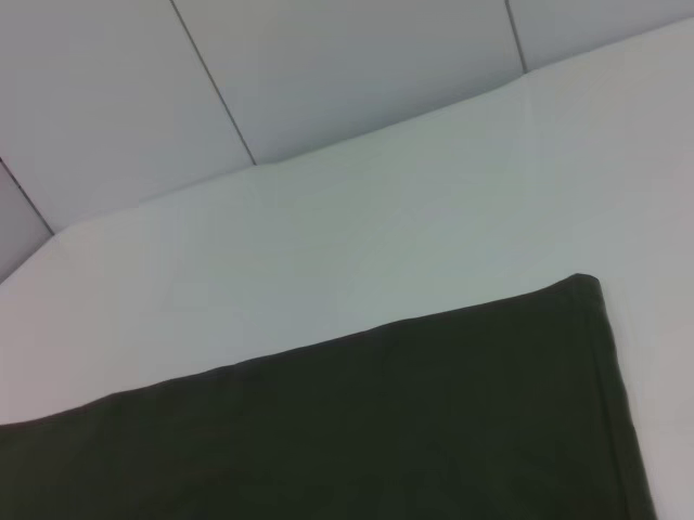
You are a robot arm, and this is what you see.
The pale panelled wall at pixel (326, 76) sits 0.861 meters from the camera.
From the camera's viewpoint, the farther of the point at (149, 492) and the point at (655, 120) is the point at (655, 120).
The point at (341, 418) sits 0.410 meters from the camera.
Measured from the camera, the closer of the point at (253, 169) and the point at (398, 47) is the point at (398, 47).
Weighing the point at (652, 83) against the point at (119, 24) for camera distance, the nearer is the point at (652, 83).
From the pale panelled wall at pixel (326, 76) to the point at (149, 492) it is 0.592 meters.
Taking depth into account, the point at (655, 120) and the point at (652, 83) are 0.091 meters apart.
